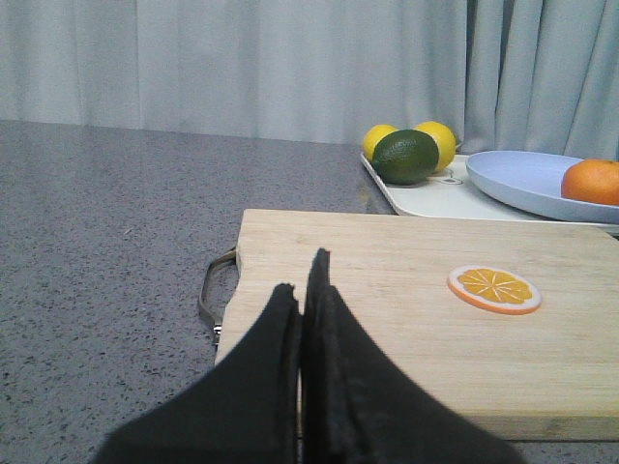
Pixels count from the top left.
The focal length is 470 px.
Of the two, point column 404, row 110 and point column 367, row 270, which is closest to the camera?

Point column 367, row 270

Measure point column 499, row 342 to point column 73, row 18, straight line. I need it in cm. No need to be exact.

Roughly 69 cm

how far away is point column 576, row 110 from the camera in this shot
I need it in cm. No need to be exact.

Roughly 79 cm

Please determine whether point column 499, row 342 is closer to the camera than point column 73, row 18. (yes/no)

Yes

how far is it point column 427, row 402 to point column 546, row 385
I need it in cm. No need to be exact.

Roughly 20 cm

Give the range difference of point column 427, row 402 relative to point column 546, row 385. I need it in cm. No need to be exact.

Roughly -16 cm

